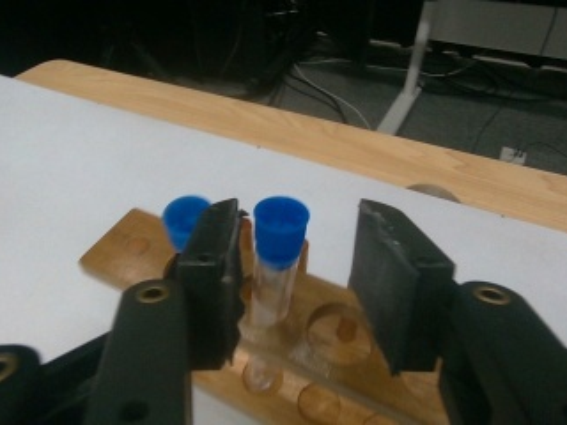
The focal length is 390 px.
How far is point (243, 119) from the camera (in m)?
0.421
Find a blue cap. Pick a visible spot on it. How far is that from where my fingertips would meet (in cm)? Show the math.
Where the fingertips would meet: at (290, 241), depth ≈ 11.2 cm
Blue cap: at (282, 215), depth ≈ 11.5 cm
Ahead = object depth - fingertip depth = 11.5 - 11.2 = 0.3 cm
Right of the fingertips ≈ -0.2 cm
Down from the fingertips ≈ -0.8 cm
Distance = √(ahead² + right² + down²) = √(0.3² + (-0.2)² + (-0.8)²) = 0.9 cm
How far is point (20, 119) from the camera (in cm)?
40.1
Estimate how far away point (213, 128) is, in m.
0.410
